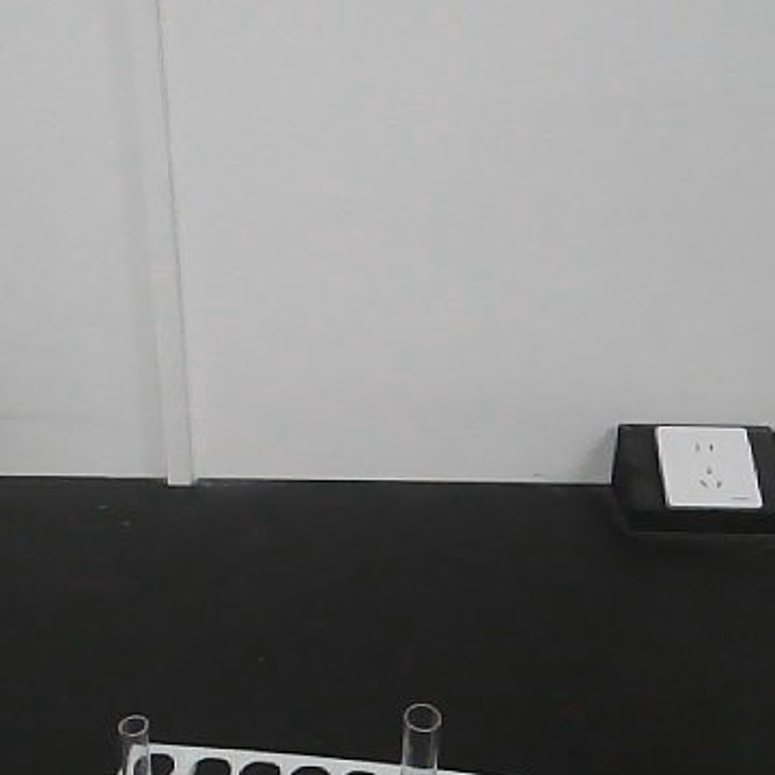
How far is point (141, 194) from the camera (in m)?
0.95
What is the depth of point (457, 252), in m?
0.97
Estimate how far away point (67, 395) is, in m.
1.04
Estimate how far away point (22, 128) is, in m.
0.94
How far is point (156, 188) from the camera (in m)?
0.94
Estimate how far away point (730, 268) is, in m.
0.97
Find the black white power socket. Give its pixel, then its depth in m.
(670, 478), 0.987 m
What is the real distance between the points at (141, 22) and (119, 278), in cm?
23.0
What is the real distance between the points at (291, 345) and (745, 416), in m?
0.45
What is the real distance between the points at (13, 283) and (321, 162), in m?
0.31
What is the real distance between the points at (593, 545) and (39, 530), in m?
0.51
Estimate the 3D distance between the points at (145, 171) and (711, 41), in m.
0.50
